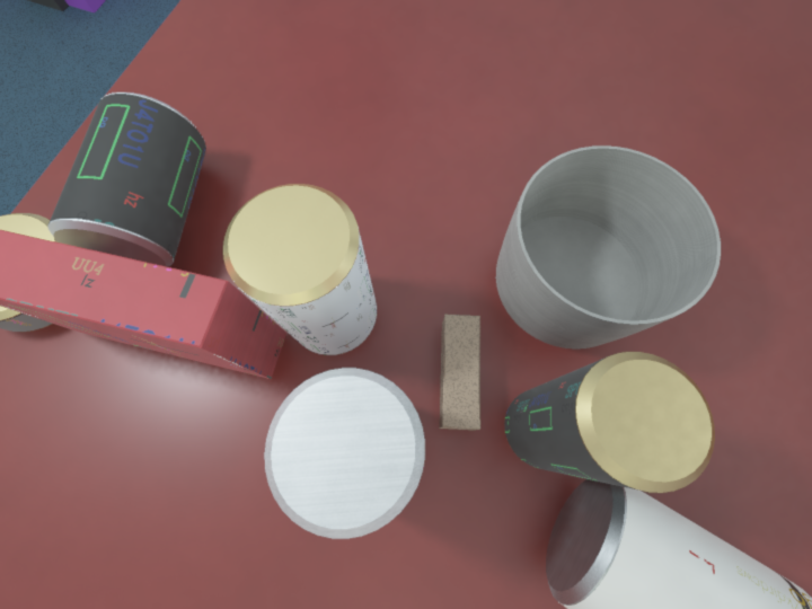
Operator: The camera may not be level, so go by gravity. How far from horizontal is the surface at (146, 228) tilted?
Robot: 60 deg
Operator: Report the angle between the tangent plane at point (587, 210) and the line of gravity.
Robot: 4 deg
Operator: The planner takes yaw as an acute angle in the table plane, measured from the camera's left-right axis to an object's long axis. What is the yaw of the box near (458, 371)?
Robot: 87 deg
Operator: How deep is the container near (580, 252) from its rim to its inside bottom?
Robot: 8 cm
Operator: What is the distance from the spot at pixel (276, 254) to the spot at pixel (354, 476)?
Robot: 10 cm
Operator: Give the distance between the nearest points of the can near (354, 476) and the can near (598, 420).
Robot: 6 cm
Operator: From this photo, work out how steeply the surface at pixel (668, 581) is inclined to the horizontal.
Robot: 2 deg
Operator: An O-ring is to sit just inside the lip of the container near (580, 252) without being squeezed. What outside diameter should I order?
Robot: 11 cm
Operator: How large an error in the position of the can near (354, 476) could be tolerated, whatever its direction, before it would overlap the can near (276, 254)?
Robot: 3 cm
